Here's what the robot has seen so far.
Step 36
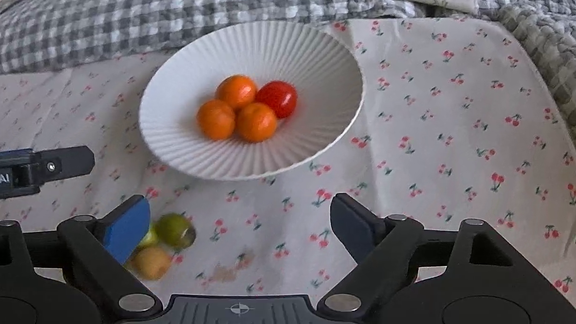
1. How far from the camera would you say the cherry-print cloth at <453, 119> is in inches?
11.4 inches or so.
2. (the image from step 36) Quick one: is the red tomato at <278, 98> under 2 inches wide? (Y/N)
Y
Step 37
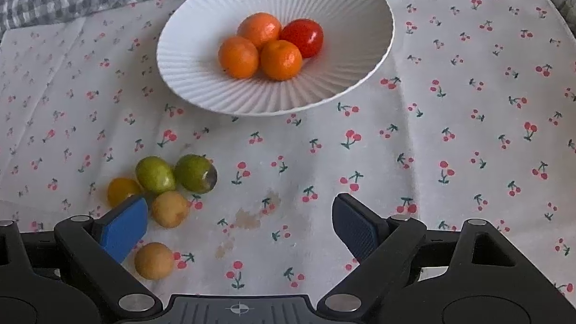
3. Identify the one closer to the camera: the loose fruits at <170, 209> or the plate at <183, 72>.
Pretty sure it's the loose fruits.
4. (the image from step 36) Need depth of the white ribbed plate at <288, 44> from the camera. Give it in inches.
It's roughly 14.9 inches from the lens.
